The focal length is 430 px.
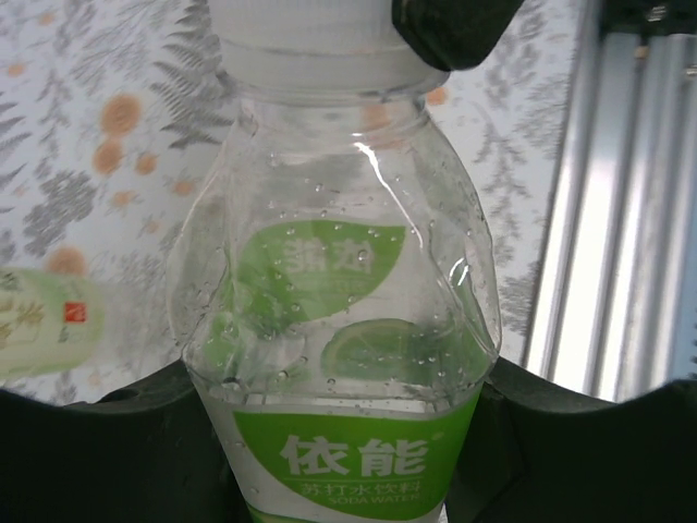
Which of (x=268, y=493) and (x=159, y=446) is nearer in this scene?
(x=159, y=446)

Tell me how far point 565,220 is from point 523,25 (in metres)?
0.16

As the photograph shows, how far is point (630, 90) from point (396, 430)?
1.166ft

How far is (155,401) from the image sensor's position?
68mm

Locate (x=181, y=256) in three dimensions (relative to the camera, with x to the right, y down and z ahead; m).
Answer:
(-0.133, -0.005, 0.347)

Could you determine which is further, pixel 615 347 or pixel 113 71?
pixel 113 71

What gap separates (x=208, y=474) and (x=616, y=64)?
38.4 centimetres

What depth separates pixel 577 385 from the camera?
0.953 feet

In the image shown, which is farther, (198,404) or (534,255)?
(534,255)

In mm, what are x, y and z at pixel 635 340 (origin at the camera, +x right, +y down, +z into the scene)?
(199, 53, 289)

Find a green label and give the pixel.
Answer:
(349, 327)

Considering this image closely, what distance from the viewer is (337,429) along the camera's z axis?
69mm

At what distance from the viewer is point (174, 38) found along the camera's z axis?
38.5cm

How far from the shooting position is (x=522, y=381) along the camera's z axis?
0.272 ft

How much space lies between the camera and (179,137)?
369 millimetres

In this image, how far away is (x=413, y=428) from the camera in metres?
0.07

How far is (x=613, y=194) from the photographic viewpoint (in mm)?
306

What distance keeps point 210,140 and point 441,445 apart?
0.34 metres
